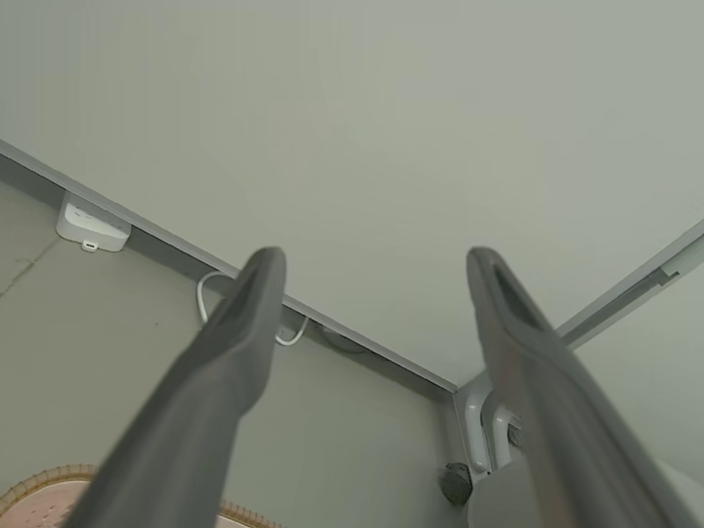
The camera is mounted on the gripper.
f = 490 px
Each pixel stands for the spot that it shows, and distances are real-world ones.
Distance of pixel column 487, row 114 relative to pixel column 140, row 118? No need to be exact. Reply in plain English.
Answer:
Somewhere around 45 cm.
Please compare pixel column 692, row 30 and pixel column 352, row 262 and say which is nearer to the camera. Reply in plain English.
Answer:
Should be pixel column 692, row 30.
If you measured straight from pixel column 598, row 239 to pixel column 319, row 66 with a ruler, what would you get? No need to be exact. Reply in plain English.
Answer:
That's roughly 49 cm.
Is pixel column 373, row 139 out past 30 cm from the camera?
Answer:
yes
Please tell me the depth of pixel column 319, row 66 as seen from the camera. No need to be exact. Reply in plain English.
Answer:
Around 59 cm.
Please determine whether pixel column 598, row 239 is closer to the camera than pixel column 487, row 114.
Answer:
no
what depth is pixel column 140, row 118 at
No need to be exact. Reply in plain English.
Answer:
Maybe 64 cm.
